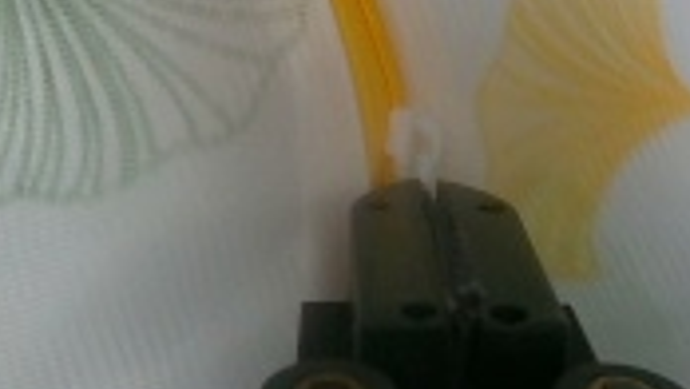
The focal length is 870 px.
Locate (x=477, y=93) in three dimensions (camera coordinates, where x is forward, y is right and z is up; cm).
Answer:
(11.4, 1.7, 1.3)

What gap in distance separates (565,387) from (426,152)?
4.5 centimetres

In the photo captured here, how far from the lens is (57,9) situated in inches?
4.83

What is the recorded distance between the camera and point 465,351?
3.07 inches

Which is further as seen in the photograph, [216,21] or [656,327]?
[656,327]

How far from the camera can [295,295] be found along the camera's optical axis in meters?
0.11

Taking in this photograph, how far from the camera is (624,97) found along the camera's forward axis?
12.9 cm

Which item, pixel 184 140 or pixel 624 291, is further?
pixel 624 291

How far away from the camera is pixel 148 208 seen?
10.1 centimetres

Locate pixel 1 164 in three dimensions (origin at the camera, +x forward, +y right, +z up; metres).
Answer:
(0.119, -0.048, 0.004)

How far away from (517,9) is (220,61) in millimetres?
44

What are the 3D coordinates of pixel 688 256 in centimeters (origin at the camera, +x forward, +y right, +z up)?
(12.8, 5.1, -0.9)

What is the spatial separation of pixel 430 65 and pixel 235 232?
0.108ft

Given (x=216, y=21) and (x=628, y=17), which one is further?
(x=628, y=17)

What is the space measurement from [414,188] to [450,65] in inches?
0.78

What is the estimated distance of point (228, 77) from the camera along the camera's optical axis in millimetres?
103

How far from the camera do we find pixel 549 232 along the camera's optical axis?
115mm

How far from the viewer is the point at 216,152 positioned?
0.10m

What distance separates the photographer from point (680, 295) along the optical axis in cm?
12.8

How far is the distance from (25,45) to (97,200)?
31 mm

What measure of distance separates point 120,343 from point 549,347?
0.175 feet
